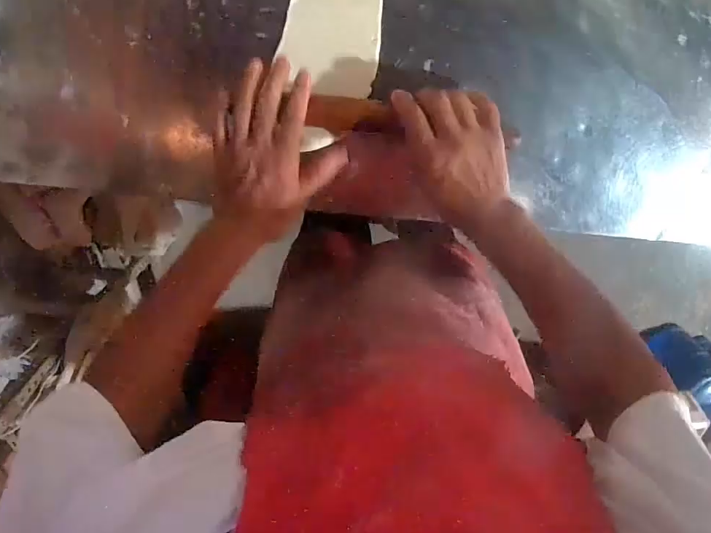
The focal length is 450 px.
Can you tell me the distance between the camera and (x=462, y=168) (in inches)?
15.27

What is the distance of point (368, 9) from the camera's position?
39.0 cm

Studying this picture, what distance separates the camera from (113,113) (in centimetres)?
43.2

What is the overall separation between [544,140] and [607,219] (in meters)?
0.135

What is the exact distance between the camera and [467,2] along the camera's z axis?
390 millimetres

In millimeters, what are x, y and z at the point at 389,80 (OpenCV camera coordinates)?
(35, -189, 427)

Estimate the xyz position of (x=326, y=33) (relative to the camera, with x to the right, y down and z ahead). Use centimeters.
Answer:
(-2.9, -23.0, 40.2)

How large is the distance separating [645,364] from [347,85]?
39.7 cm

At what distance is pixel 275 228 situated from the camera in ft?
1.347

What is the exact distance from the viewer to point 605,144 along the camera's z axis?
44.6 cm

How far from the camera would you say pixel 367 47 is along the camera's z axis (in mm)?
407

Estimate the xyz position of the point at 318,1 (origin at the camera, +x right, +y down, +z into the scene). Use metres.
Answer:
(-0.038, -0.262, 0.388)

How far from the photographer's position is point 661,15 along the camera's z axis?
0.373 m

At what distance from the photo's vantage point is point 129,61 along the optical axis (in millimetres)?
413
